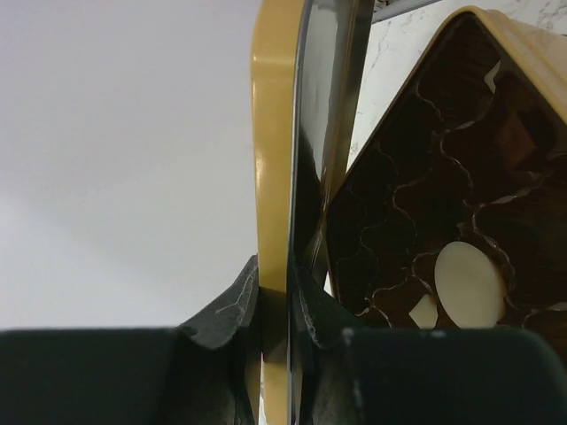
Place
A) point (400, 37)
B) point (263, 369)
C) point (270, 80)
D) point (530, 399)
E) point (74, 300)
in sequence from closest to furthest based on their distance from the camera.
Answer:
point (530, 399), point (270, 80), point (263, 369), point (400, 37), point (74, 300)

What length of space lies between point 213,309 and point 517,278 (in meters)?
0.110

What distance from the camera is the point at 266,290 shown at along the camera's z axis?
0.359ft

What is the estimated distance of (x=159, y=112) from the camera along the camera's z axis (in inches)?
18.12

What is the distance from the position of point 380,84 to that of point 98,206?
1.322 ft

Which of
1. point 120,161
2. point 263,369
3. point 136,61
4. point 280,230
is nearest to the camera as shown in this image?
point 280,230

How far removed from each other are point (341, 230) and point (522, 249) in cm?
14.7

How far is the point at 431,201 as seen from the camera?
0.179 meters

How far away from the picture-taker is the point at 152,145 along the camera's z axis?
0.474 m

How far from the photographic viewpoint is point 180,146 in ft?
1.578

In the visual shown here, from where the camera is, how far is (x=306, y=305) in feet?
0.296

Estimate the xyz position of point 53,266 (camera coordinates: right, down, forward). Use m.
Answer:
(-0.335, 0.078, 0.503)

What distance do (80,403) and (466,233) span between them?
155 mm

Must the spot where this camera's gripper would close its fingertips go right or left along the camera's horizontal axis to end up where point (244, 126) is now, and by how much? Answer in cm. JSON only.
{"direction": "left", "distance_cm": 5.0}

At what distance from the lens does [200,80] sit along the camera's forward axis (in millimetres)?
457

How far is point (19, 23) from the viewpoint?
0.399 metres

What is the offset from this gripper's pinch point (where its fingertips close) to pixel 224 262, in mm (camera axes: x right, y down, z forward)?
(-90, 58, 405)

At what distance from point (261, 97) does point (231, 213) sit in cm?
45.5

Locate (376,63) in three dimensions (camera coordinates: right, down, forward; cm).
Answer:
(9.5, -15.1, 34.8)

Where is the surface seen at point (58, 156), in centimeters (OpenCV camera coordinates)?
(-29.7, -7.6, 45.5)

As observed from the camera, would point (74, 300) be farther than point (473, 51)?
Yes

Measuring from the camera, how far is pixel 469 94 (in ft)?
0.576

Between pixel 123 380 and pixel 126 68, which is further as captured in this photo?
pixel 126 68

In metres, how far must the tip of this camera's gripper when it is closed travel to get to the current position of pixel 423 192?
0.090

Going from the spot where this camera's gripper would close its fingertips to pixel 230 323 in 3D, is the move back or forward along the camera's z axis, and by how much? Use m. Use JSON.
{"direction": "back", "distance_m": 0.072}

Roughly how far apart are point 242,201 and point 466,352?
1.638 feet

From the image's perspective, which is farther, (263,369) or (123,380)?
(263,369)
